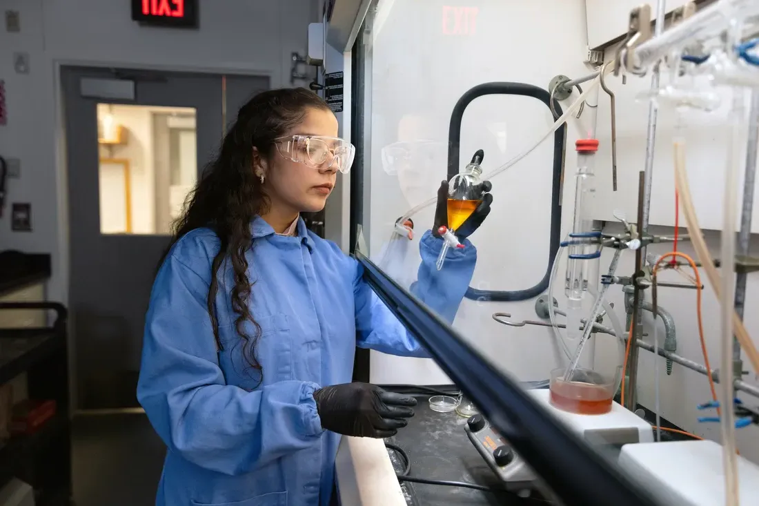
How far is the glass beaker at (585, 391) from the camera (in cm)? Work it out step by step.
Opposite edges: (549, 391), (614, 391)
True size: about 9.6 cm
Apparent size = 614 - 549 = 65 px
Focal length: about 480 px
Depth = focal length * true size / apparent size = 480 * 9.6 / 65 = 70.9 cm
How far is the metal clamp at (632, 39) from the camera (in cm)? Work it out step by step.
Opposite edges: (645, 4), (632, 73)
True size: about 6.0 cm
Apparent size = sqrt((645 - 632)^2 + (73 - 4)^2) = 70 px
Depth = focal length * true size / apparent size = 480 * 6.0 / 70 = 41.1 cm
